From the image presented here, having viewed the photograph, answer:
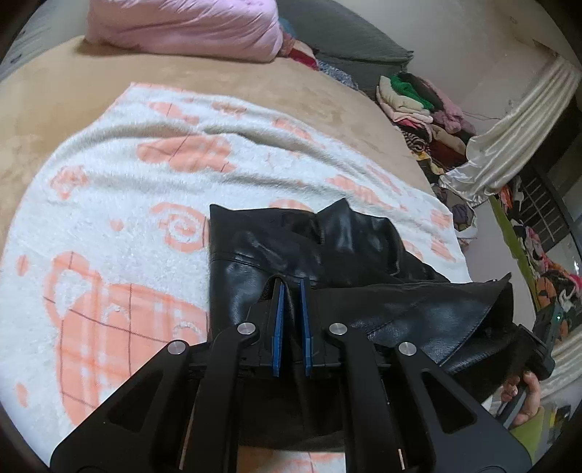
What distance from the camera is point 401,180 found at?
66.2 centimetres

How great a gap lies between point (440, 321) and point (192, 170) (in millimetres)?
317

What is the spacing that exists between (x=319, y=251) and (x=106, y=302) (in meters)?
0.222

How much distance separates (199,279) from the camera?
0.661 feet

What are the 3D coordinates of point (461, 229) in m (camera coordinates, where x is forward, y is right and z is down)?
(1.293, 1.249, -0.033)

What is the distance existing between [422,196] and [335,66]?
4.476ft

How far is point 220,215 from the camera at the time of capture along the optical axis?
0.221 metres

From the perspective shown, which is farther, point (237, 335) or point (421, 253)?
point (421, 253)

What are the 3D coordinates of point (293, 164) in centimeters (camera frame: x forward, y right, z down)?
(37.9, 0.4, -12.0)

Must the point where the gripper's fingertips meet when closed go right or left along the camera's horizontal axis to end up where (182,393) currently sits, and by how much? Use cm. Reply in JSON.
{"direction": "left", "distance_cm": 3.2}

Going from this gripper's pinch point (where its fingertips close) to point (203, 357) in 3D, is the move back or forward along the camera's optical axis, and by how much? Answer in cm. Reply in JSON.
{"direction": "back", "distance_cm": 6.5}

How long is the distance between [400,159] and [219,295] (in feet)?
2.890

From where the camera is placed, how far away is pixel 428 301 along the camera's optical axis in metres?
0.151

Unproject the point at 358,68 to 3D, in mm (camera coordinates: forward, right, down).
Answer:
(1376, 537, -1314)

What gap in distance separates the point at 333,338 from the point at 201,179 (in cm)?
25.7

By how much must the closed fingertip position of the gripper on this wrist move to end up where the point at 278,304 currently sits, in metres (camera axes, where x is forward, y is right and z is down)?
(-0.036, -0.005, -0.004)

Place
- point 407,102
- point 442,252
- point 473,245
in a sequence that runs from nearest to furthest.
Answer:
point 442,252 < point 407,102 < point 473,245

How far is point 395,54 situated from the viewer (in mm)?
1261

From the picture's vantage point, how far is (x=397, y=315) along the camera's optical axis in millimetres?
143

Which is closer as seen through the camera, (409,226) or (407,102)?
(409,226)

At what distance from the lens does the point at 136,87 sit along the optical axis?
0.981 ft

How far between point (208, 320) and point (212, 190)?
0.160 m

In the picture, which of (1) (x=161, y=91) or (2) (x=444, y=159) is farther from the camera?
(2) (x=444, y=159)

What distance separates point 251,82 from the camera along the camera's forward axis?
0.555 metres

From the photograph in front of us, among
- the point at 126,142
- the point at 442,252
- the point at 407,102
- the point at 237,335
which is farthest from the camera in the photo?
the point at 407,102

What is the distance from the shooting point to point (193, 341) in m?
0.167

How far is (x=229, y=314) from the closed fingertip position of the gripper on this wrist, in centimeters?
6.8
